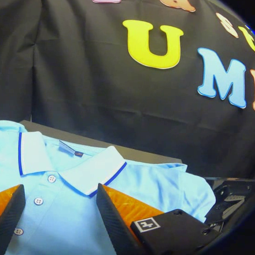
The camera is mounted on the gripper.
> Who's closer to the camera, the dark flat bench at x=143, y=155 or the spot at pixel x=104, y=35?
the dark flat bench at x=143, y=155
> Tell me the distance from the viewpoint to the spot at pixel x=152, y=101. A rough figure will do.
78 centimeters
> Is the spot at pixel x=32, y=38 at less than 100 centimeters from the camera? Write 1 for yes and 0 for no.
1
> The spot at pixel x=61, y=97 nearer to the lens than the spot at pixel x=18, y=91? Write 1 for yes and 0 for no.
0
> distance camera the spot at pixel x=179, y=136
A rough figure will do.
82 centimeters
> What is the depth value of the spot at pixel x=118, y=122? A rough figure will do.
83 centimeters
